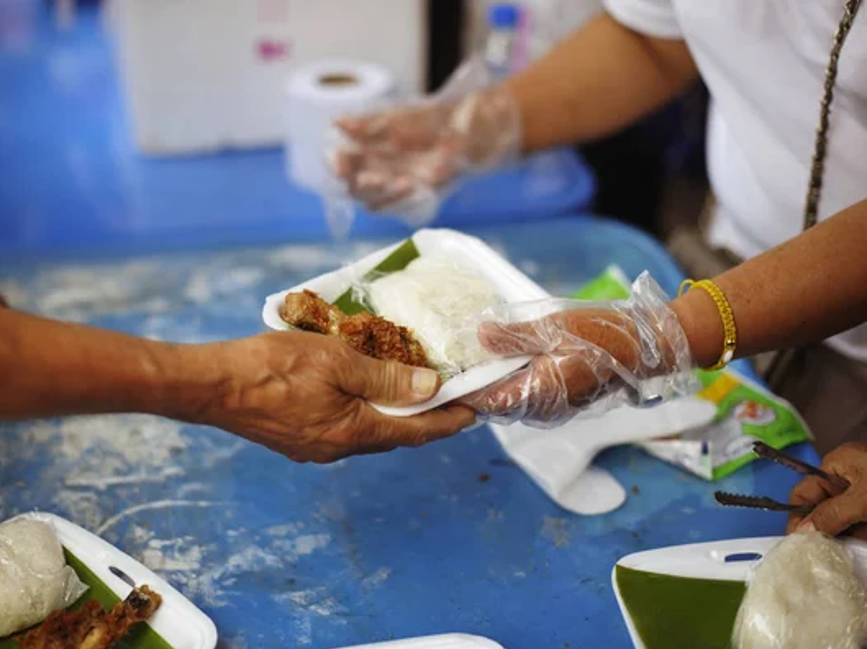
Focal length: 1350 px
How wide is the roll of paper towel at pixel column 322, row 112 where the fingers would close on it, in cm?

12

What is the direct line distance between the gold bracelet at pixel column 723, row 318 and the roll of paper towel at pixel column 322, row 112, in cm?

47

What's the z-distance of the gold bracelet at pixel column 723, row 318 from the camera, in cm?

78

Distance from camera: which is greater, the styrofoam food tray at pixel column 459, row 256 or the roll of paper towel at pixel column 322, row 112?

roll of paper towel

